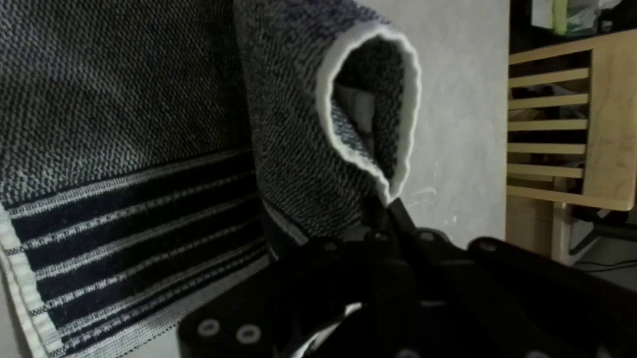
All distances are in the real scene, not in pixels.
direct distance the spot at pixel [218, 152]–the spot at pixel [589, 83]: 40.9 in
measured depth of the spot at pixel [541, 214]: 42.8 in
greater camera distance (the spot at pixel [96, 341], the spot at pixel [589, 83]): the spot at pixel [589, 83]
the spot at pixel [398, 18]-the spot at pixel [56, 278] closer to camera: the spot at pixel [56, 278]
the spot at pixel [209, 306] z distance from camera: 3.7 in
